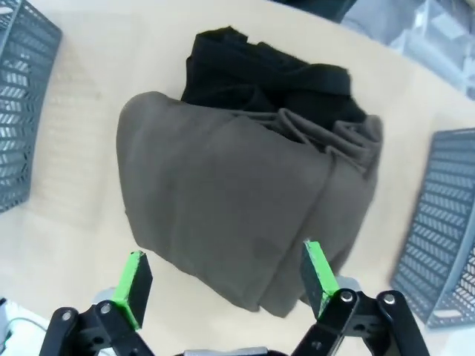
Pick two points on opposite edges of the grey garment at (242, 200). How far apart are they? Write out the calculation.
Actual size ≈ 19.1 cm
Edge pixels: (231, 302), (252, 113)
Apparent size = sqrt((252 - 231)^2 + (302 - 113)^2) = 190 px
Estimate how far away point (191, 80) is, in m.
0.29
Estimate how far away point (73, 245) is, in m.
0.35
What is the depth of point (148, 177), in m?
0.22
